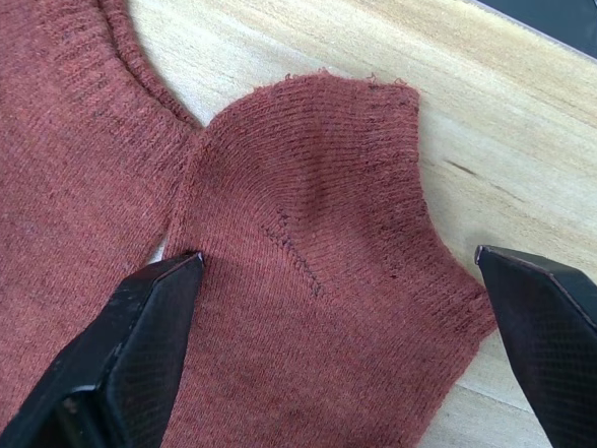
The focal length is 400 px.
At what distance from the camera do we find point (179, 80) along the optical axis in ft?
0.331

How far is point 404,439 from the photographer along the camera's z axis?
103mm

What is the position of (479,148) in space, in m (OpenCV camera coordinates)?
(0.050, -0.021, 0.107)

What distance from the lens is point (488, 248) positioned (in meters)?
0.091

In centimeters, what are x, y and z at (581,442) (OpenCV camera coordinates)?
(4.8, 3.7, 6.6)

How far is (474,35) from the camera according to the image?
0.105 m

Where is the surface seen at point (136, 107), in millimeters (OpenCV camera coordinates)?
(-39, -28, 96)

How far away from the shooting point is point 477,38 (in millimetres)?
105

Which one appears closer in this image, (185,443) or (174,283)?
(174,283)

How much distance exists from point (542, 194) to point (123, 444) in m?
0.115

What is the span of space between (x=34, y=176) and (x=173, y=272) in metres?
0.046

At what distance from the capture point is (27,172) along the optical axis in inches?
3.74

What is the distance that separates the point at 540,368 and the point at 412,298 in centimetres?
3.3

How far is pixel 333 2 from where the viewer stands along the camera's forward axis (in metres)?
0.103

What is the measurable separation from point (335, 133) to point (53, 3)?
0.235ft

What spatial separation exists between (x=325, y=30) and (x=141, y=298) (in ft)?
0.263

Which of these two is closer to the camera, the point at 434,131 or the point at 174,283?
the point at 174,283

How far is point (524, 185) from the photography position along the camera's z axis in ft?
0.356

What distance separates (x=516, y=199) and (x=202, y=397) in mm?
100

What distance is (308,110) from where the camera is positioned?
3.62 inches
